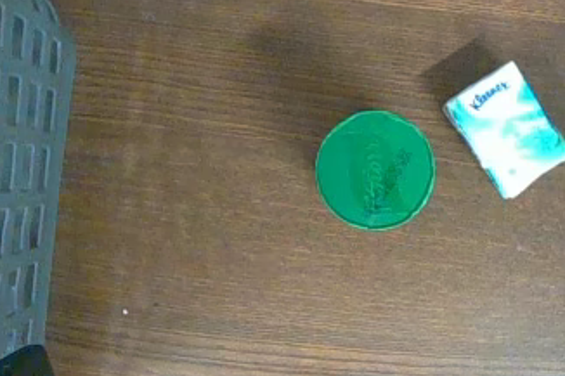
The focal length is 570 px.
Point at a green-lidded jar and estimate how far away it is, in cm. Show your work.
Position in the image: (376, 163)
Edge pixels: (316, 170), (434, 170)
Apparent size = 434 − 316 = 118 px
Real size ≈ 6.5 cm
Depth = focal length × real size / apparent size = 570 × 6.5 / 118 = 31.4 cm
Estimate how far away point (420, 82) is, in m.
0.39
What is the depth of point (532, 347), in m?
0.39
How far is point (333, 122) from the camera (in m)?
0.40
